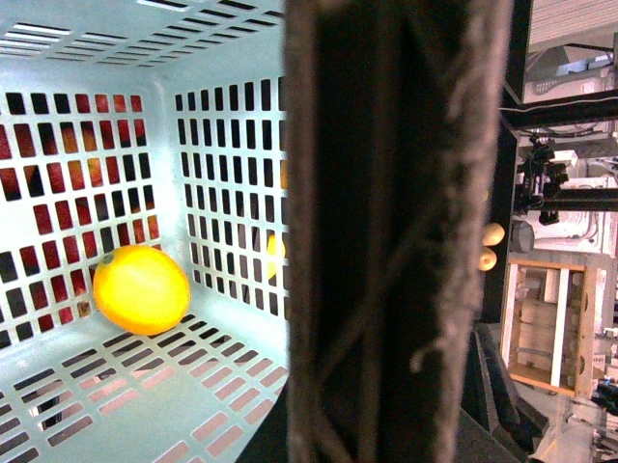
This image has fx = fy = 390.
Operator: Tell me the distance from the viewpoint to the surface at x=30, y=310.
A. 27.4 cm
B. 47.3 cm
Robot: A. 27.4 cm
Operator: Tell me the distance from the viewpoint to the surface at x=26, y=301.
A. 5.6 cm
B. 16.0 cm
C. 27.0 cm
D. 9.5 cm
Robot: C. 27.0 cm
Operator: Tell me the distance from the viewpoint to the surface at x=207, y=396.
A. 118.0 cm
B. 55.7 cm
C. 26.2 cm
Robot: C. 26.2 cm
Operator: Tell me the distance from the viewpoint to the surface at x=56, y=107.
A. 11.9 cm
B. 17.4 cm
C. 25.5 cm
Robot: C. 25.5 cm
